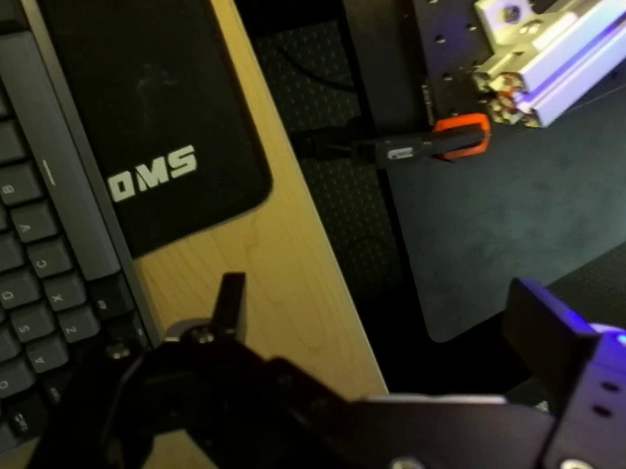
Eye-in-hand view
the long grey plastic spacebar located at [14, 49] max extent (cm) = 11.4
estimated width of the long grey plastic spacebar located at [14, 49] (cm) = 1.8
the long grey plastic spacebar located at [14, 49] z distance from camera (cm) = 20.2
